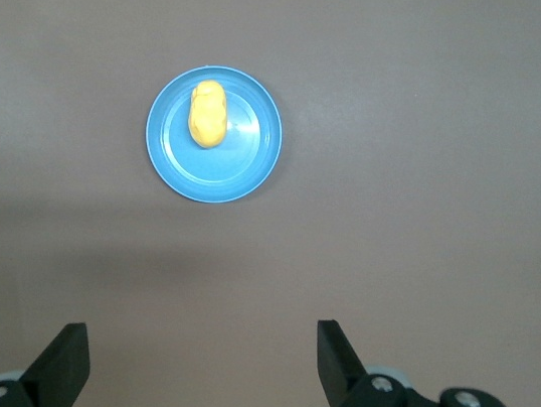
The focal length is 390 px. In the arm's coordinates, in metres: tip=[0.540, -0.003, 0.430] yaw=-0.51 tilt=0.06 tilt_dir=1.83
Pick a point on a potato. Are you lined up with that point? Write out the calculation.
Potato: pixel (207, 114)
Where the gripper would land: (231, 204)
Offset right in the picture ≈ -0.030 m
Offset up in the picture ≈ 0.131 m
Picture right, in the arm's axes = (cos(yaw), sin(yaw)) = (cos(-0.51), sin(-0.51)) = (0.873, -0.488)
Picture up, in the arm's axes = (-sin(yaw), cos(yaw)) = (0.488, 0.873)
Move = offset right × picture right + offset up × picture up = -0.030 × (0.873, -0.488) + 0.131 × (0.488, 0.873) = (0.038, 0.129) m
Goal = tip + move = (0.540, -0.003) + (0.038, 0.129) = (0.578, 0.126) m
Distance to move = √(0.038² + 0.129²) = 0.134 m
Lined up (within 0.02 m)? 0.134 ≥ 0.02, so no
